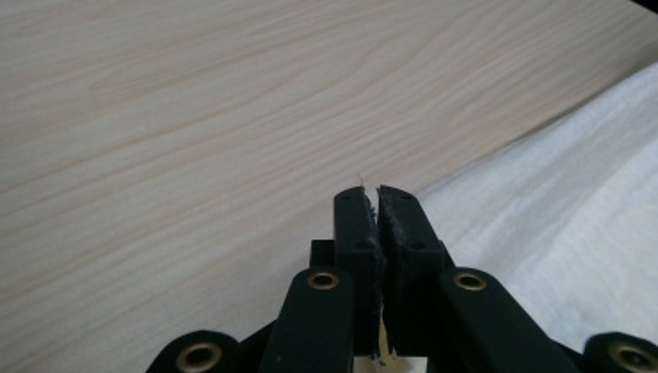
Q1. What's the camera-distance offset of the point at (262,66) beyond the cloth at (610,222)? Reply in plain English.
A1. The point at (262,66) sits 51 mm further back.

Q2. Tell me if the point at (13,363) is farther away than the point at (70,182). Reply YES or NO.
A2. NO

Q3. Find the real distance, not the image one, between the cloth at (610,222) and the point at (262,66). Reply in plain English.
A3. I get 207 mm.

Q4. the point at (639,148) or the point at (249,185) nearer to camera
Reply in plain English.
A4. Should be the point at (249,185).

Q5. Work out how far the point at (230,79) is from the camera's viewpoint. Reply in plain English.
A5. Roughly 227 mm.

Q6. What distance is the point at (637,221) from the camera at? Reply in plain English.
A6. The depth is 188 mm.

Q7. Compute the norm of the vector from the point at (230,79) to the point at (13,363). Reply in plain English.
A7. Around 163 mm.

